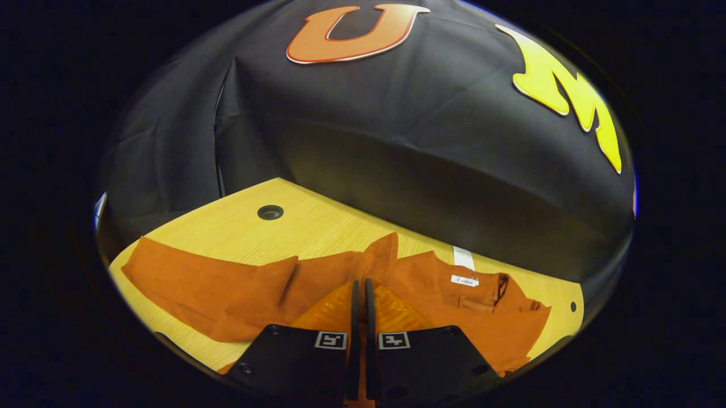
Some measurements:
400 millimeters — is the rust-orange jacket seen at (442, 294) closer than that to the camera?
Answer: yes
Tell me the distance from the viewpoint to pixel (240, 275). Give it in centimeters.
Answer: It's 18.3 centimeters away.
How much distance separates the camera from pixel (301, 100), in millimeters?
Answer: Maybe 278 millimeters.
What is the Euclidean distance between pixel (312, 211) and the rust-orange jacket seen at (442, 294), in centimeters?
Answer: Close to 30.5 centimeters.
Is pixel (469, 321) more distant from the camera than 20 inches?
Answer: no
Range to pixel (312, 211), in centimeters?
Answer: I'd estimate 37.5 centimeters.
